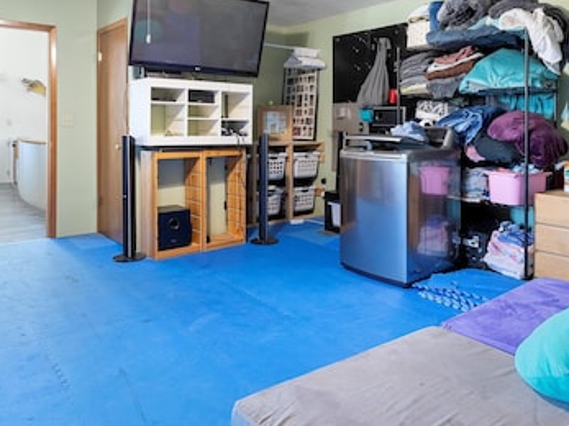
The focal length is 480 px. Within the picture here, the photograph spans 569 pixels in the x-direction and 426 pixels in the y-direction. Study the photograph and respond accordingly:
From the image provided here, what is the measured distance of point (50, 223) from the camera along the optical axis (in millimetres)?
5050

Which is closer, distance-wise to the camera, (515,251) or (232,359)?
(232,359)

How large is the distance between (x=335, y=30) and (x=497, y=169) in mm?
2917

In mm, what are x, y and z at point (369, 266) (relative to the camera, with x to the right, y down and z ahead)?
(661, 396, 3734)

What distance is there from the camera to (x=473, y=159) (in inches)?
150

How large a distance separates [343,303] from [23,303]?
2050 millimetres

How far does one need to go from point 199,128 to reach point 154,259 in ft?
4.49

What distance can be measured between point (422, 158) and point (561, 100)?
1.31 meters

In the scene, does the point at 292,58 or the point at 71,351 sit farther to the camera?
the point at 292,58

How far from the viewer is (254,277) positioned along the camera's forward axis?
149 inches

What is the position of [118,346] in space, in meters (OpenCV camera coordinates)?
(-0.85, 0.68, 2.63)

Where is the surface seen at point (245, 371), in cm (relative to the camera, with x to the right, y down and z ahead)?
(-18, 73, 236)

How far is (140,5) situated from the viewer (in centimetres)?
383

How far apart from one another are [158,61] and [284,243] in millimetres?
2091

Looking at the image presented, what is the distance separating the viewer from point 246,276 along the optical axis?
3.83m

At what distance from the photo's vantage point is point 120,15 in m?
4.42

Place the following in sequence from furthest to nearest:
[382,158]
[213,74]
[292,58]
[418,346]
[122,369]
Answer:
[292,58] → [213,74] → [382,158] → [122,369] → [418,346]

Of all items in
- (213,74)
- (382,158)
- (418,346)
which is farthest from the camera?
(213,74)

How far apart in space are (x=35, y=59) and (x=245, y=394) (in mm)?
8928

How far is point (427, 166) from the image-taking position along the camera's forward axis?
11.6 feet

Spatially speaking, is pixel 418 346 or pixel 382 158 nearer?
pixel 418 346

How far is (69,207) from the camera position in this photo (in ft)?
16.7

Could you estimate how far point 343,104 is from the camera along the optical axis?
552cm
